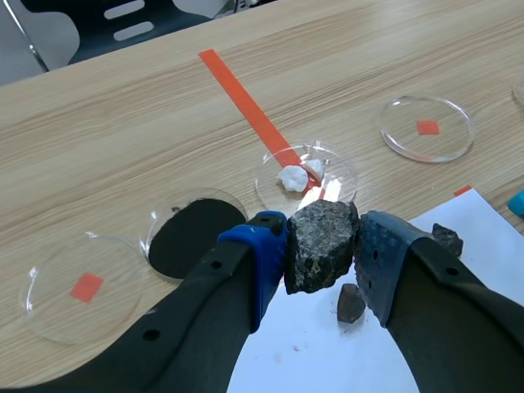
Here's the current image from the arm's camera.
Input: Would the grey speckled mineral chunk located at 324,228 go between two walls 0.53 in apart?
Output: No
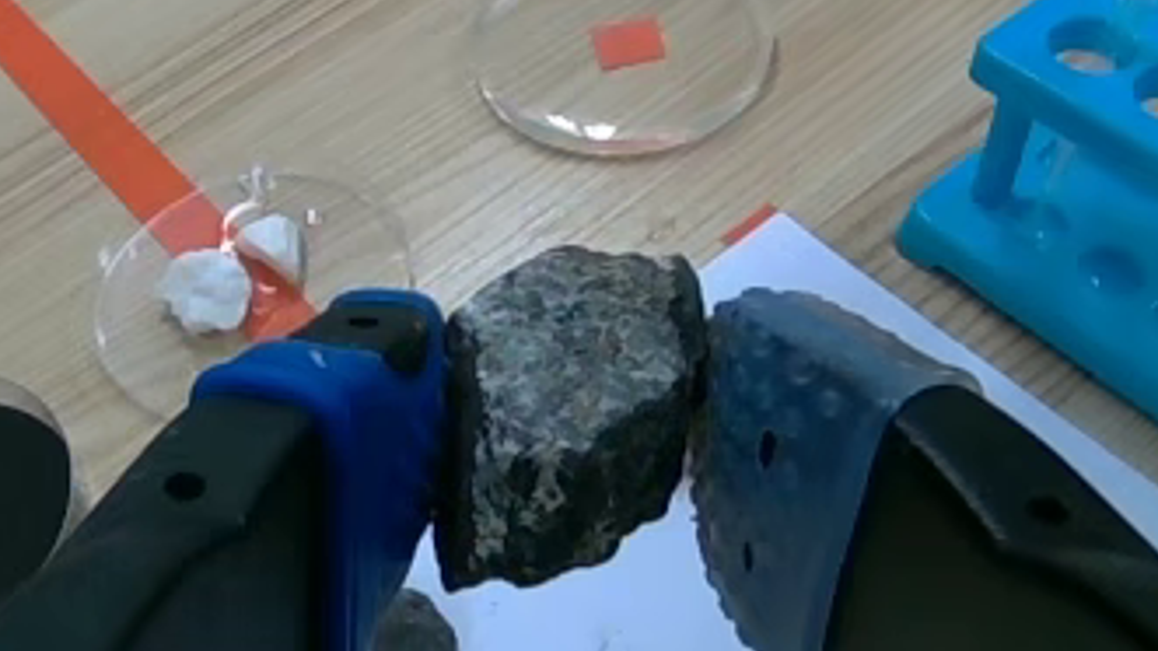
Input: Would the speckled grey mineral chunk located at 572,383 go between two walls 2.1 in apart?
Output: Yes
